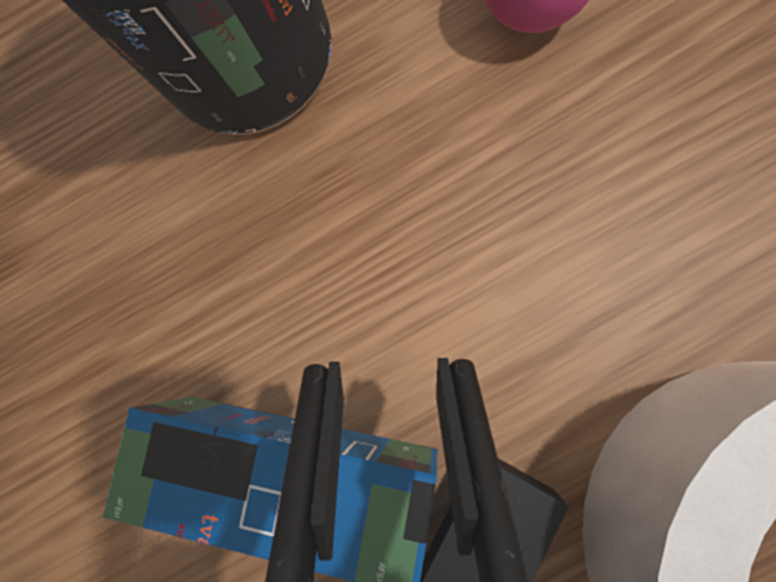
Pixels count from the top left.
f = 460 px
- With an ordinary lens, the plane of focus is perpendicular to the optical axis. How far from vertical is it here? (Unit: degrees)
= 80
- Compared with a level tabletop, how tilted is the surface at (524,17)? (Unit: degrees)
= 87
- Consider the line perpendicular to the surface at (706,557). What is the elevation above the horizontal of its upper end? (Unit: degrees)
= 90
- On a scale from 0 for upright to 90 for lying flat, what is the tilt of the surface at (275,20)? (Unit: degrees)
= 0
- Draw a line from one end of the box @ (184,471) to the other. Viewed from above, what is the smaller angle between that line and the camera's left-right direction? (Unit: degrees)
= 10
